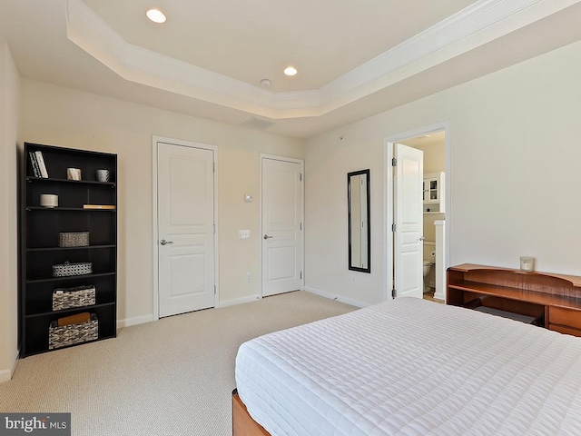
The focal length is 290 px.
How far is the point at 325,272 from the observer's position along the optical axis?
15.3ft

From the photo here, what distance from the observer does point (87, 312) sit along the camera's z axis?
302 centimetres

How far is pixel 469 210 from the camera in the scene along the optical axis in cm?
297

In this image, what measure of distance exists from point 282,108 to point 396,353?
3.44m

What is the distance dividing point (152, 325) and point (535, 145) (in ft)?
14.0

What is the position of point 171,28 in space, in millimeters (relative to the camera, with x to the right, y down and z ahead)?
(-1045, -1657, 2562)

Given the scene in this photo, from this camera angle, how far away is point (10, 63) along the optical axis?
7.82 feet

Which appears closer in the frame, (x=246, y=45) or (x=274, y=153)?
(x=246, y=45)

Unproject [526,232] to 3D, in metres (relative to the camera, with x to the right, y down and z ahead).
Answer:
(2.09, 0.13, 2.59)

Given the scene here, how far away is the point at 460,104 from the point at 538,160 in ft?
3.05

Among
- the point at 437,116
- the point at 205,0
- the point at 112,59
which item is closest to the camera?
the point at 205,0

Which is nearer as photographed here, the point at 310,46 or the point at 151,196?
the point at 310,46

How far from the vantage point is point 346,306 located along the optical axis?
4.11 metres

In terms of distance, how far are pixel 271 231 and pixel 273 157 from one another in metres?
1.18

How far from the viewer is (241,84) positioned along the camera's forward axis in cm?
361

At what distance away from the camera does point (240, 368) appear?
4.52ft

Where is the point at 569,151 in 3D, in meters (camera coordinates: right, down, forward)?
(2.27, -0.54, 2.38)

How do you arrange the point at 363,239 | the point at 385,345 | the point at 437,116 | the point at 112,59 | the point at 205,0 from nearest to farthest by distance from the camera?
the point at 385,345
the point at 205,0
the point at 112,59
the point at 437,116
the point at 363,239

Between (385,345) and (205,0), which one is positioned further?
(205,0)

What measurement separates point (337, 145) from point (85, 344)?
12.9 feet

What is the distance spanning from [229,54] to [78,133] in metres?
1.83

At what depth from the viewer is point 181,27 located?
2.55 m

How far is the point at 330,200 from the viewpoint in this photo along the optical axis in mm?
4586
